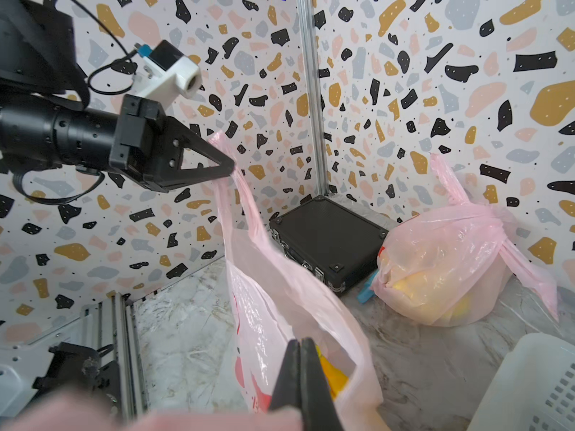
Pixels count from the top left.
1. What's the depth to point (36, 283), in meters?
0.584 meters
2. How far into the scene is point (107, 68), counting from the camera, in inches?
20.7 inches
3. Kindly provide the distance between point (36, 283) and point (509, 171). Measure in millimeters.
1037 millimeters
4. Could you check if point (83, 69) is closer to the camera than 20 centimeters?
no
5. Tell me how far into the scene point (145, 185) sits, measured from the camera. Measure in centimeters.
27.5 centimeters
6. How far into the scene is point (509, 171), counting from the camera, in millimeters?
446 millimeters
